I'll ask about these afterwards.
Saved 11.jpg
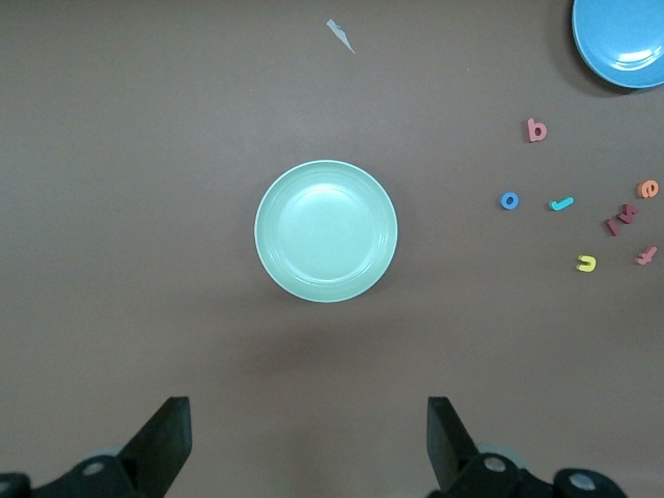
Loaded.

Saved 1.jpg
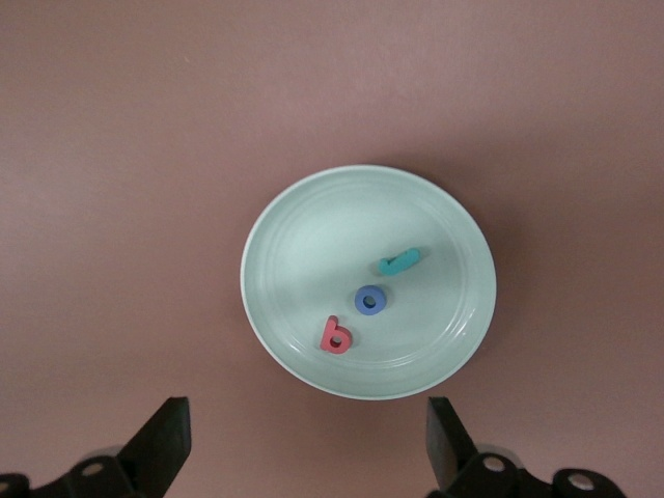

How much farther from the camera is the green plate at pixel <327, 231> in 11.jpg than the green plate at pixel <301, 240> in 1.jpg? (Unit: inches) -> 10 inches
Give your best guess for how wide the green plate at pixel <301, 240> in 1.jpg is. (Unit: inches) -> 8 inches
